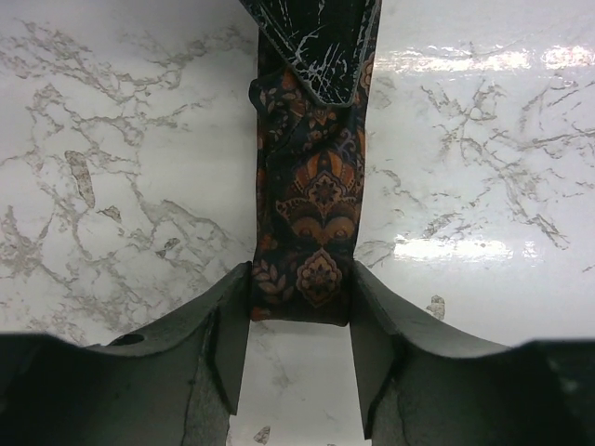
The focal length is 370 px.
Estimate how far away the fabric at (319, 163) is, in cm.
13.7
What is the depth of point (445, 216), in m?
0.150
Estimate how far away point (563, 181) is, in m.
0.143
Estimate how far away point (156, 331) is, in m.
0.080
